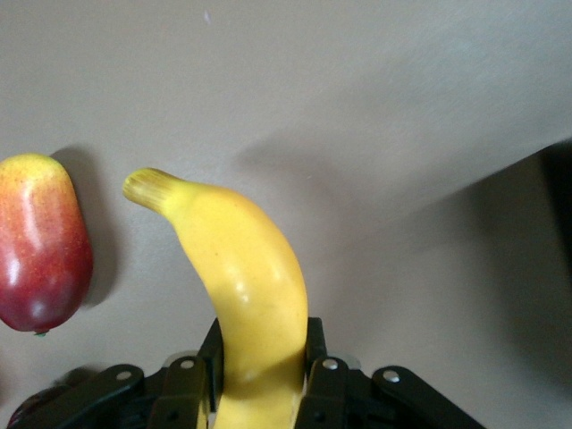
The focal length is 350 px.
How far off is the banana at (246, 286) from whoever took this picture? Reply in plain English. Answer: That's 5.1 inches.
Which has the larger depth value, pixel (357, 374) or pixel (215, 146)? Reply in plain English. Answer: Pixel (215, 146), I'd say.
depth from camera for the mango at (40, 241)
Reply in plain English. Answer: It's about 8.4 inches away.
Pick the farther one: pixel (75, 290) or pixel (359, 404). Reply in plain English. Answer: That's pixel (75, 290).
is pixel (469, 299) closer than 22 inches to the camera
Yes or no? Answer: Yes
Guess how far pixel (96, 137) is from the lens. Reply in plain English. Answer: About 9.7 inches.
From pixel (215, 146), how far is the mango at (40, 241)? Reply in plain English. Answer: Close to 4.9 inches.
